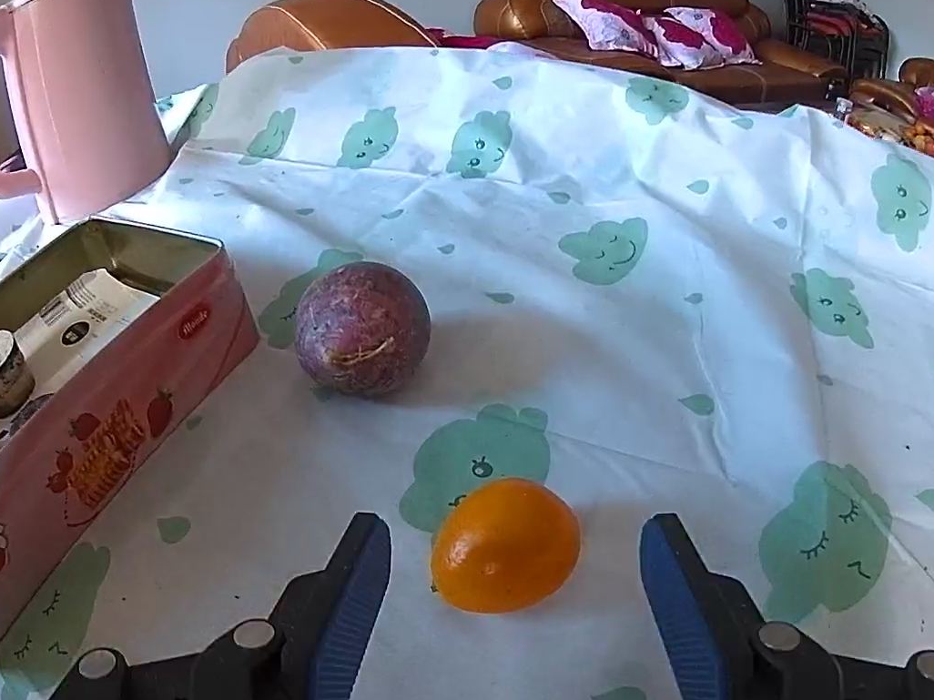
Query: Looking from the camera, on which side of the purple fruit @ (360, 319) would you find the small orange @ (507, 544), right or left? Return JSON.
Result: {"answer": "right"}
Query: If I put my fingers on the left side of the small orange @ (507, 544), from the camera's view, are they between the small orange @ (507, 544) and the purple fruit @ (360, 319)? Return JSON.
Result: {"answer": "yes"}
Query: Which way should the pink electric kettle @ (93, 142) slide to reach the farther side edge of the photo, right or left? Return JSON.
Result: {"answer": "right"}
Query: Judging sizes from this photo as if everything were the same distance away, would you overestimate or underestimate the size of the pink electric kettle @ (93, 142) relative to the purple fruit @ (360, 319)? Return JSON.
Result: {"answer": "underestimate"}
